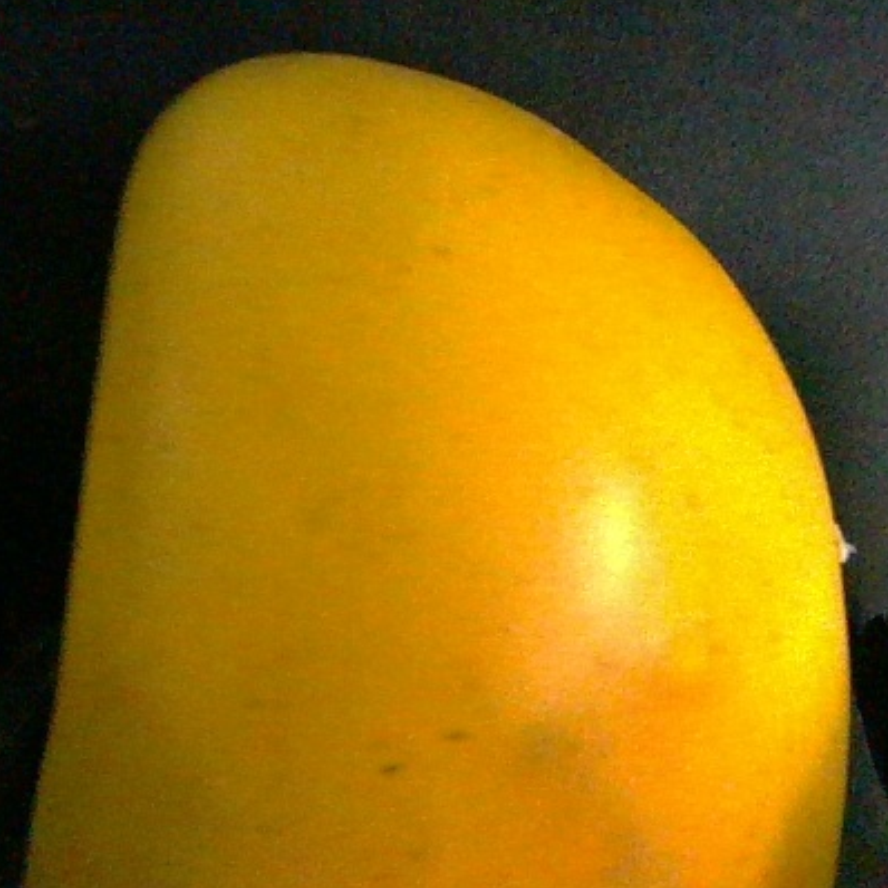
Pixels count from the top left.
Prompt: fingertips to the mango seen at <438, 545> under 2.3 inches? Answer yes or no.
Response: yes

